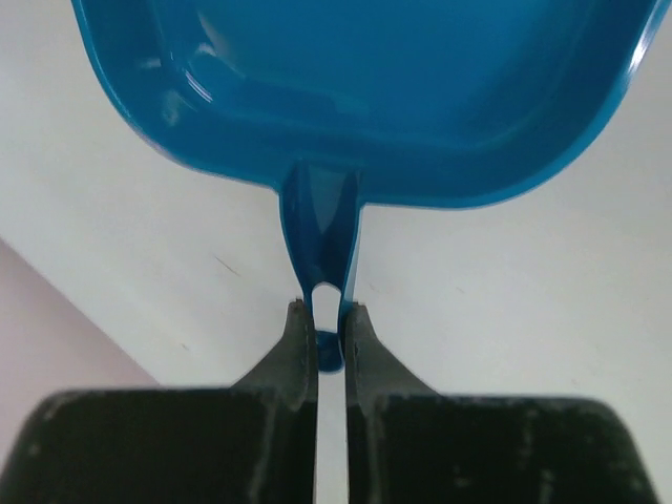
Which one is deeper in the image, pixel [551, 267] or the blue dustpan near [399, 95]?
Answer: Pixel [551, 267].
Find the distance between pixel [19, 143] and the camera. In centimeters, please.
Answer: 40.6 centimetres.
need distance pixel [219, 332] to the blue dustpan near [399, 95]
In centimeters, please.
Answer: 31.0 centimetres.
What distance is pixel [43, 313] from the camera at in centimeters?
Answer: 51.5 centimetres.
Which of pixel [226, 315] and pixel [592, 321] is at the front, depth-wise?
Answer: Pixel [592, 321].
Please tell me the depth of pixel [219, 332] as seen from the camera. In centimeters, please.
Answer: 37.4 centimetres.
